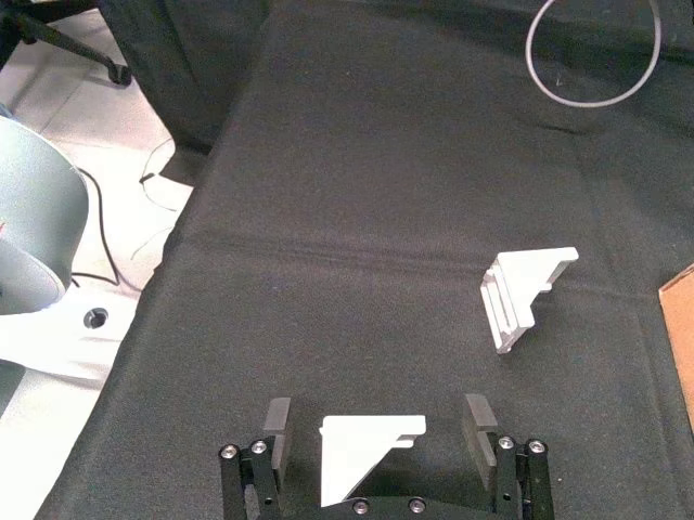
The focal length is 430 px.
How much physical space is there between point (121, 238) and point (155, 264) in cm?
13.0

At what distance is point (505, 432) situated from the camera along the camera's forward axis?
7.75 inches

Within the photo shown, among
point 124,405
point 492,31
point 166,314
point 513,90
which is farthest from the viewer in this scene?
point 492,31

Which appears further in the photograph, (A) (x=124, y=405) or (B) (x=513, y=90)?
(B) (x=513, y=90)

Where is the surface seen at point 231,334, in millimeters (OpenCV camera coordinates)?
(-58, 37, 215)

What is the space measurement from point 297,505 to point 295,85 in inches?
10.63

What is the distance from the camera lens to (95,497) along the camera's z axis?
0.17 meters

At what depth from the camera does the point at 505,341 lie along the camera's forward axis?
204 mm

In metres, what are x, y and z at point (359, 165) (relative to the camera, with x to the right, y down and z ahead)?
(0.009, -0.062, 0.277)

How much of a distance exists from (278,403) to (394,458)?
7.0cm

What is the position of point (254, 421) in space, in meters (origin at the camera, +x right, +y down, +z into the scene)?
(-0.042, 0.074, 0.194)

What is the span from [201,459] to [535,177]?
252mm

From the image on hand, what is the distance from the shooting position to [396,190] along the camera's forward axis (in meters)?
0.27

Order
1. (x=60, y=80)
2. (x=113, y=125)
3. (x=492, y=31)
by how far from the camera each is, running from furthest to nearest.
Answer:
(x=60, y=80) → (x=113, y=125) → (x=492, y=31)

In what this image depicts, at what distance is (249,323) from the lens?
0.717 feet

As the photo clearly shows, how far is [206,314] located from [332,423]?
0.311 ft

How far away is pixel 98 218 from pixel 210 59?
1.713 feet

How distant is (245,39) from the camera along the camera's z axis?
89.8cm

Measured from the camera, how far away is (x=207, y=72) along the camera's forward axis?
3.207ft

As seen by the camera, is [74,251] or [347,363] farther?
[74,251]

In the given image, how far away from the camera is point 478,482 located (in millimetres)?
185

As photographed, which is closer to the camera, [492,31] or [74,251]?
[74,251]

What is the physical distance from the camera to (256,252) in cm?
24.0
